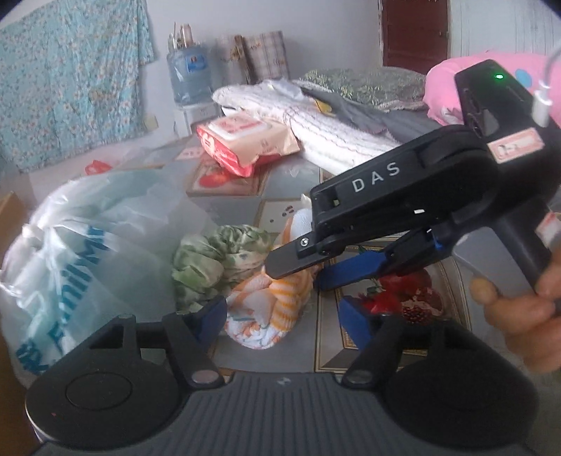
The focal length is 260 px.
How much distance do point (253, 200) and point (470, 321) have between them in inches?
10.40

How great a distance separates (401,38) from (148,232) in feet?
9.79

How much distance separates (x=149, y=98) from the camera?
4.693 feet

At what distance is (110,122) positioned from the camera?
1331 mm

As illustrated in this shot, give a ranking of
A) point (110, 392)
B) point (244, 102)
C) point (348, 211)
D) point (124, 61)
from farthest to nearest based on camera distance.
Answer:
1. point (124, 61)
2. point (244, 102)
3. point (348, 211)
4. point (110, 392)

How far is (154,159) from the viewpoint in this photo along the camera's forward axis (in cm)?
47.3

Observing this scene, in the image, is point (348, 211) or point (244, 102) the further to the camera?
point (244, 102)

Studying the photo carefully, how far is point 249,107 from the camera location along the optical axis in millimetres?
454

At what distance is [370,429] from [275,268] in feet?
0.38

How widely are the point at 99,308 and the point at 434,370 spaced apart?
16.1cm

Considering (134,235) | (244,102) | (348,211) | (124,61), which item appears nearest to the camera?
(348,211)

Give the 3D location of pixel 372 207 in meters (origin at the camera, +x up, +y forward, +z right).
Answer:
(0.015, 0.109, 0.038)

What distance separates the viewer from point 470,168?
0.274 ft

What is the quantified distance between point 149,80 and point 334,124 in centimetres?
166.8

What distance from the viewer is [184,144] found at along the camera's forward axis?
51.5cm

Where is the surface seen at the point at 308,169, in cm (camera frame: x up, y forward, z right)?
(9.8, 35.6, 3.3)

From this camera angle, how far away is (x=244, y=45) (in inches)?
56.48

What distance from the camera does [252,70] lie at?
158.9 cm

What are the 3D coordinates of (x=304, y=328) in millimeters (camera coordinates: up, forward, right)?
(-61, 177, 14)

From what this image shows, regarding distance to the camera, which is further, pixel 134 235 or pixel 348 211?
pixel 134 235

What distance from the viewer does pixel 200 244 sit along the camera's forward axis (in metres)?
0.17

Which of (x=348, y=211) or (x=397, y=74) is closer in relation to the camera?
(x=348, y=211)

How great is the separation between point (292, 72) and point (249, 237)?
210.2cm
